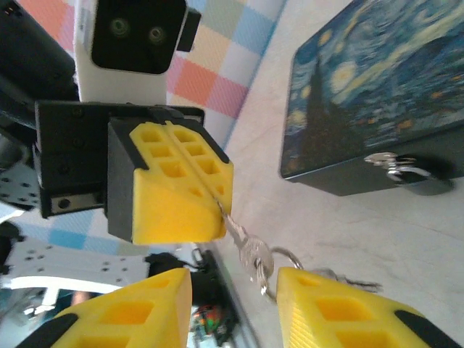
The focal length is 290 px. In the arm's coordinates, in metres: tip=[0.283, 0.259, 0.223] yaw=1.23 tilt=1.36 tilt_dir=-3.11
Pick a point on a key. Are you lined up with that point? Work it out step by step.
Key: pixel (245, 246)
Spot straight below the gripper: (261, 287)
Error right in the image ≈ -0.002 m
Error up in the image ≈ 0.015 m
Image right, in the arm's axes = (cos(yaw), sin(yaw)) = (cos(1.23), sin(1.23)) = (0.334, 0.942)
Image up, in the arm's axes = (-sin(yaw), cos(yaw)) = (-0.942, 0.334)
Move = error right * image right + error up * image up = -0.002 * (0.334, 0.942) + 0.015 * (-0.942, 0.334) = (-0.015, 0.003) m
Goal = tip + move = (0.283, 0.259) + (-0.015, 0.003) = (0.268, 0.262) m
Length of the move = sqrt((-0.015)^2 + 0.003^2) = 0.015 m
Lined up (within 0.02 m)? 0.015 < 0.02, so yes
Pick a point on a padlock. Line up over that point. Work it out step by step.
Padlock: pixel (395, 168)
Spot straight below the gripper: (261, 287)
Error right in the image ≈ -0.002 m
Error up in the image ≈ 0.114 m
Image right, in the arm's axes = (cos(yaw), sin(yaw)) = (cos(1.23), sin(1.23)) = (0.334, 0.942)
Image up, in the arm's axes = (-sin(yaw), cos(yaw)) = (-0.942, 0.334)
Move = error right * image right + error up * image up = -0.002 * (0.334, 0.942) + 0.114 * (-0.942, 0.334) = (-0.108, 0.036) m
Goal = tip + move = (0.283, 0.259) + (-0.108, 0.036) = (0.175, 0.295) m
Length of the move = sqrt((-0.108)^2 + 0.036^2) = 0.114 m
Lined up already (within 0.02 m)? 0.114 >= 0.02, so no
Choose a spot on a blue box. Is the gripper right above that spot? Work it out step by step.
Blue box: pixel (378, 87)
Spot straight below the gripper: (261, 287)
Error right in the image ≈ 0.027 m
Error up in the image ≈ 0.168 m
Image right, in the arm's axes = (cos(yaw), sin(yaw)) = (cos(1.23), sin(1.23)) = (0.334, 0.942)
Image up, in the arm's axes = (-sin(yaw), cos(yaw)) = (-0.942, 0.334)
Move = error right * image right + error up * image up = 0.027 * (0.334, 0.942) + 0.168 * (-0.942, 0.334) = (-0.149, 0.082) m
Goal = tip + move = (0.283, 0.259) + (-0.149, 0.082) = (0.134, 0.341) m
Length of the move = sqrt((-0.149)^2 + 0.082^2) = 0.170 m
Lined up (within 0.02 m)? 0.170 >= 0.02, so no
